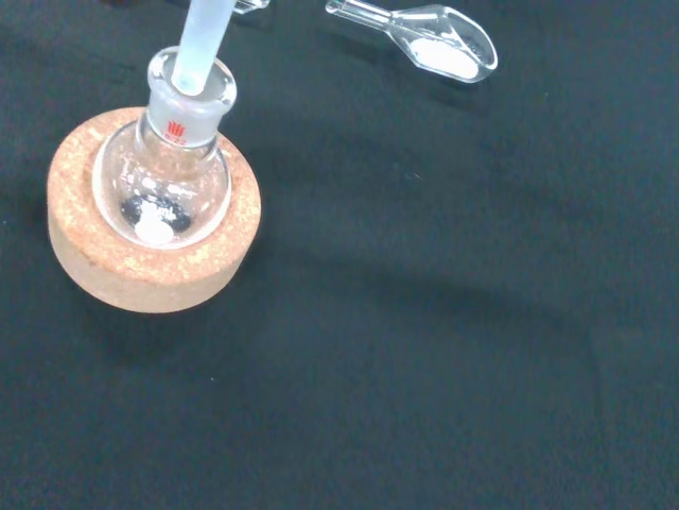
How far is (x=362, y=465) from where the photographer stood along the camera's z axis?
0.856 feet

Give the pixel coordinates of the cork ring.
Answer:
[149, 228]

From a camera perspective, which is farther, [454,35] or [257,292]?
[454,35]

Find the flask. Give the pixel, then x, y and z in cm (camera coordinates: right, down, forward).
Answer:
[175,175], at (-5.9, -2.9, 23.1)

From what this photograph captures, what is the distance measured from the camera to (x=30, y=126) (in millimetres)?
271

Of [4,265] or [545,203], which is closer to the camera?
[4,265]

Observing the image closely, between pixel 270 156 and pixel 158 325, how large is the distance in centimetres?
10.1

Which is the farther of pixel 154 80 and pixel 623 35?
pixel 623 35

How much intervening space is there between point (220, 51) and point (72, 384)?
18.0cm

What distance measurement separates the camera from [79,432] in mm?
227

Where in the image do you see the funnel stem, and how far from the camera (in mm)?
(204, 43), 186 mm

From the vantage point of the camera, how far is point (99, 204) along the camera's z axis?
0.233 metres

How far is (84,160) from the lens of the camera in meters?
0.239

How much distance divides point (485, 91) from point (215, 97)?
23.5 centimetres

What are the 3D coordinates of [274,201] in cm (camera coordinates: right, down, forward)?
(-3.2, -2.5, 30.1)

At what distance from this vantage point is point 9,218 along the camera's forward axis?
0.823 ft

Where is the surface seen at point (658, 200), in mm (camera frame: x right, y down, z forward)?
(199, -35, 413)

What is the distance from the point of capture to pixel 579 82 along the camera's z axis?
437mm

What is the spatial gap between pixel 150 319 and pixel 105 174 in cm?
5.8

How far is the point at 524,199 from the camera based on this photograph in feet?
1.202
